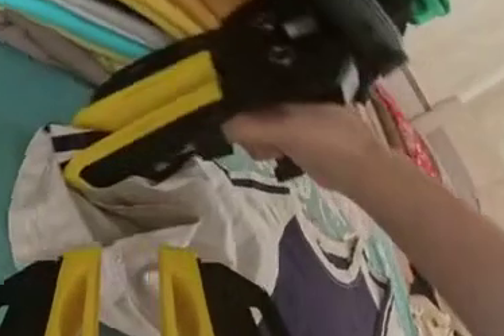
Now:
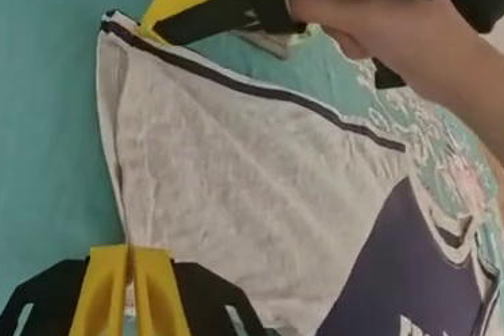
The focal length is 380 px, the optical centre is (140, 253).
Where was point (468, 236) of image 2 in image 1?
[356, 255]
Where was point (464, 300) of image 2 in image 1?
[361, 313]
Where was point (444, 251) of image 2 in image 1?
[335, 275]
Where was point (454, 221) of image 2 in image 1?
[342, 244]
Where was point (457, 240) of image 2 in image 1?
[346, 262]
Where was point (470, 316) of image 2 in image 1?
[369, 326]
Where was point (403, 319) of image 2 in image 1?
out of view
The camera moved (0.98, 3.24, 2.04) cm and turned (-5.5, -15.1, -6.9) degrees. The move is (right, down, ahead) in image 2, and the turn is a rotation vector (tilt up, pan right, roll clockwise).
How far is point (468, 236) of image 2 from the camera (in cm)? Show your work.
Match in image 1: (356, 255)
Lens distortion: too large to triangulate
Estimated depth ~ 46.9 cm
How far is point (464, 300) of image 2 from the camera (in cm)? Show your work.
Match in image 1: (361, 313)
Lens distortion: too large to triangulate
Estimated depth ~ 41.9 cm
